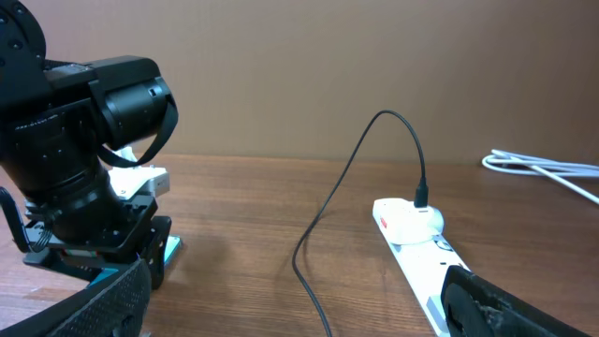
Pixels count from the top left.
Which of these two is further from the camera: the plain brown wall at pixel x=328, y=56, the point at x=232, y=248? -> The plain brown wall at pixel x=328, y=56
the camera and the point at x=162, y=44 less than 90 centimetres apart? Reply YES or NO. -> YES
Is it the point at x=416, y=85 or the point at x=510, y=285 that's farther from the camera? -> The point at x=416, y=85
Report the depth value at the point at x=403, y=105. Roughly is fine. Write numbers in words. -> Fifty-nine centimetres
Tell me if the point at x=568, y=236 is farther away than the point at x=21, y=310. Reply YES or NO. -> YES
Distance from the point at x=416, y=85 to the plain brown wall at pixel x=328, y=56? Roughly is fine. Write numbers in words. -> Seventeen centimetres
